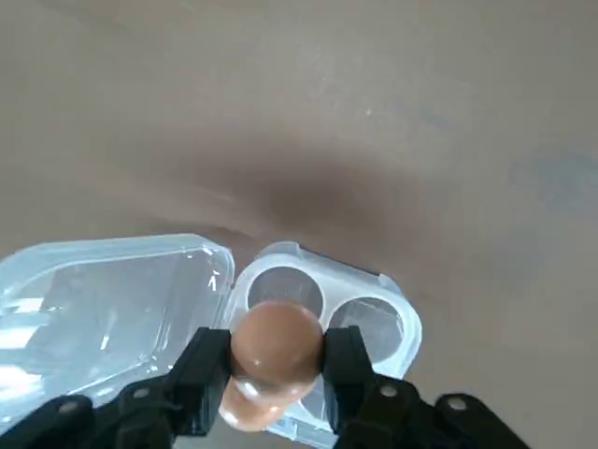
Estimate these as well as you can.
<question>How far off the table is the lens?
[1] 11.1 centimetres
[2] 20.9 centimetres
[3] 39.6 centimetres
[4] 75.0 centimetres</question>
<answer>[2] 20.9 centimetres</answer>
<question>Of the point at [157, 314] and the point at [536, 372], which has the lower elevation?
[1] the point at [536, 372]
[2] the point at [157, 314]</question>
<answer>[1] the point at [536, 372]</answer>
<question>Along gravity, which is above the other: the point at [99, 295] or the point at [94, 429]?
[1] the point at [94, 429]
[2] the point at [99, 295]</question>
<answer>[1] the point at [94, 429]</answer>
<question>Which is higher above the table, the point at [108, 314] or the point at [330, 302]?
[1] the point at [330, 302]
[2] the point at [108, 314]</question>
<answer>[2] the point at [108, 314]</answer>
